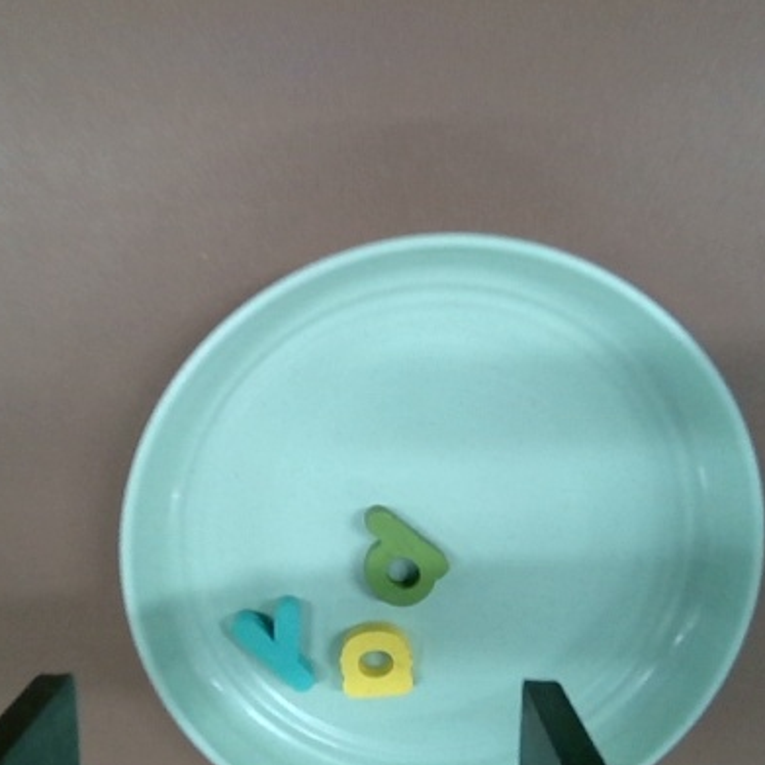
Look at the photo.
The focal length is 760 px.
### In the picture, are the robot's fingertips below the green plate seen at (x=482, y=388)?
Yep

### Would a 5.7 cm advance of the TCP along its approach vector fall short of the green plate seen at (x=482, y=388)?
Yep

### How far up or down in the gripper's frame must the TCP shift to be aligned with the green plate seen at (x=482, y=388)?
6.1 cm up

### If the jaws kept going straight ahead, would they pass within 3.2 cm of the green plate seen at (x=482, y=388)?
Nope

